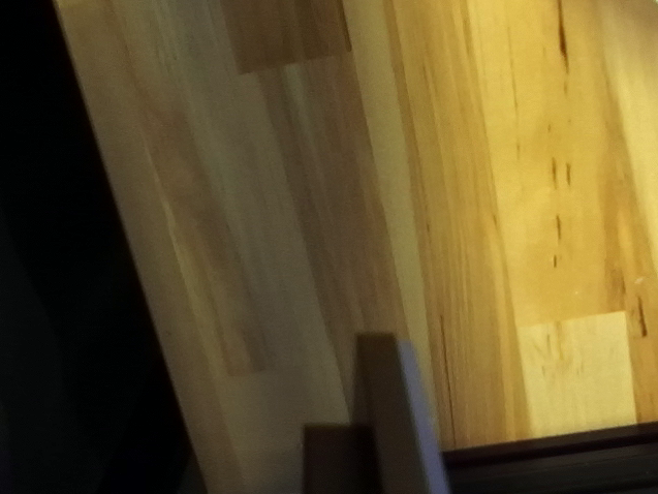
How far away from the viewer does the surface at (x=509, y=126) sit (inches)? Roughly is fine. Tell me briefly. I'd estimate 13 in.
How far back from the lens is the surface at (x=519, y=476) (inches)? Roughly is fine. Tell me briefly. Maybe 14 in.
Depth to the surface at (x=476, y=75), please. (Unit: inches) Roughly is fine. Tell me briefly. It's roughly 13 in from the lens.
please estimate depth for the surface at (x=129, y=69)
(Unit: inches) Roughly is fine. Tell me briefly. It's 13 in away.
